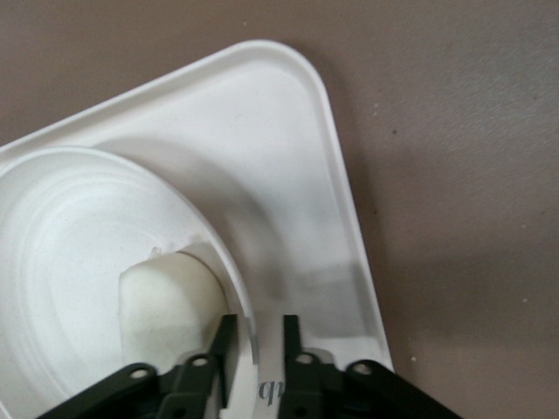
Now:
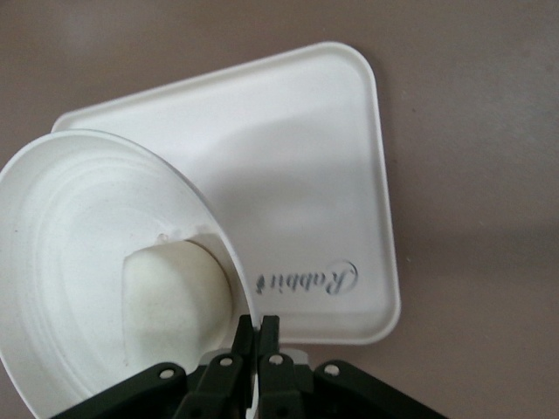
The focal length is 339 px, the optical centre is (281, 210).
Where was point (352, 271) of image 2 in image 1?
hidden
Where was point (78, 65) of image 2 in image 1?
out of view
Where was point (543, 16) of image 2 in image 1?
out of view
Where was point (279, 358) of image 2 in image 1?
on the gripper
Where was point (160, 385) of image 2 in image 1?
on the gripper
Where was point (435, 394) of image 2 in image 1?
out of view
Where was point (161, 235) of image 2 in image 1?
moved
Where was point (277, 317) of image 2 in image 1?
on the gripper
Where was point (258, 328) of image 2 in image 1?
on the gripper
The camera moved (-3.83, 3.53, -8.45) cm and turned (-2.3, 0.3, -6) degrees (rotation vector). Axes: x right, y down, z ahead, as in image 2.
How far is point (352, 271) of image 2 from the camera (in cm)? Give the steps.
In image 1: hidden, so can't triangulate
Estimated depth ≈ 26.2 cm
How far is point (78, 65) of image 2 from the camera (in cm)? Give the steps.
In image 1: out of view, so can't triangulate
Estimated depth ≈ 31.5 cm
